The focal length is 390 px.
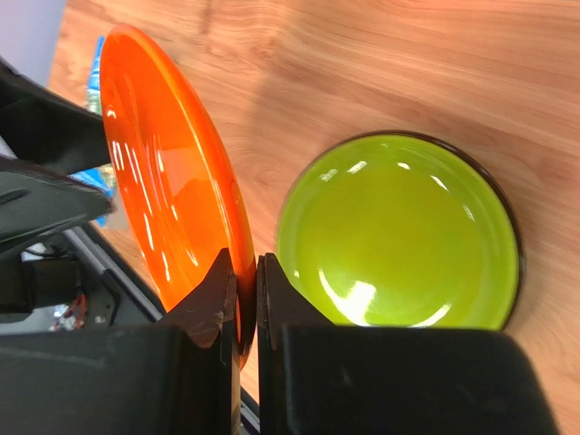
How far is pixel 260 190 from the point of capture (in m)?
0.335

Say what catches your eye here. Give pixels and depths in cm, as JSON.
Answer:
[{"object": "green plate", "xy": [396, 236], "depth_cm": 25.5}]

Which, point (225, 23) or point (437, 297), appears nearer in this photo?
point (437, 297)

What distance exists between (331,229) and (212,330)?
209 millimetres

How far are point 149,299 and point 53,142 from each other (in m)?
0.255

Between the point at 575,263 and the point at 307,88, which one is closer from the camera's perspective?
the point at 575,263

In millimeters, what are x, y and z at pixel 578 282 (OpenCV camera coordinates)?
(149, 34, 217)

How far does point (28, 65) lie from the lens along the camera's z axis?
59.4cm

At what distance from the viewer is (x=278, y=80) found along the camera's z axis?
0.325 meters

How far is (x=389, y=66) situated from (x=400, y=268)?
13.6 centimetres

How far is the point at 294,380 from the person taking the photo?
3.3 cm

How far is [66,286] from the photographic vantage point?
0.466 m

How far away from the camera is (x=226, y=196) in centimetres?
10.8

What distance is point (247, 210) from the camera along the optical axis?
1.124ft

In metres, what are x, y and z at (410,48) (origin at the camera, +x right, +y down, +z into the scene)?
(0.079, -0.112, 0.264)

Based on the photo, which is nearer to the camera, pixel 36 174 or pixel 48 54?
pixel 36 174

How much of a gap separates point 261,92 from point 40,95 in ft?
0.591

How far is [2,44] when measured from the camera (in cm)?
55.7
